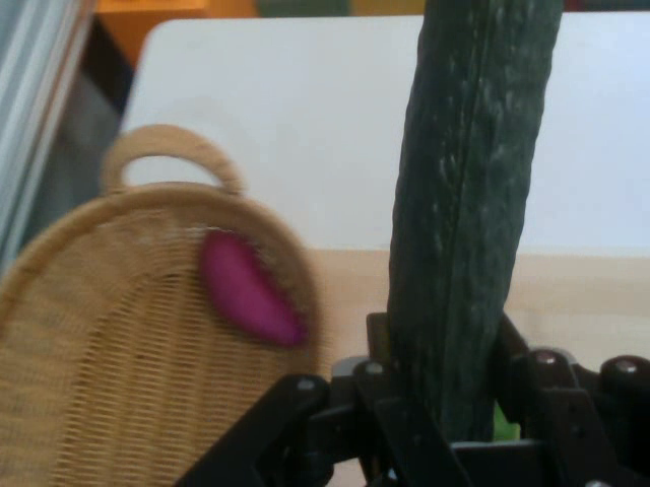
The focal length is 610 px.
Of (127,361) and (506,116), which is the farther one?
(127,361)

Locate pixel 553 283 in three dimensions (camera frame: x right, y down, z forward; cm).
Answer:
(17.4, 3.1, 47.2)

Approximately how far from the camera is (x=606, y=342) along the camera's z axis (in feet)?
1.473

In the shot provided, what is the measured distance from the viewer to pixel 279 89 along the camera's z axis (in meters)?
0.597

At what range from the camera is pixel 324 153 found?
1.845ft

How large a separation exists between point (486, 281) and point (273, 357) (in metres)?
0.348

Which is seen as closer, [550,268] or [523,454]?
[523,454]

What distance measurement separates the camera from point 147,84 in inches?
24.39

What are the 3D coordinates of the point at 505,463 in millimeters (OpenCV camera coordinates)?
(32, 39, 110)

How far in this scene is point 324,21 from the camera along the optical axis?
62.4cm

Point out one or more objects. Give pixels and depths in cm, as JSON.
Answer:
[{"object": "cucumber", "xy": [467, 202], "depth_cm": 14.2}]

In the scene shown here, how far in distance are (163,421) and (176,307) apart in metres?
0.089

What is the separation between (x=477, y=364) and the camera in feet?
0.497

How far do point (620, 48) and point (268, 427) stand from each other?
572mm

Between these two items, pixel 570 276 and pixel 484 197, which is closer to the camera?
pixel 484 197

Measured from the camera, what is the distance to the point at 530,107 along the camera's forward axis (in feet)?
0.461

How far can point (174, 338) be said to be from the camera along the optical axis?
0.493 m

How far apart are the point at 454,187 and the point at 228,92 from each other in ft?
1.629
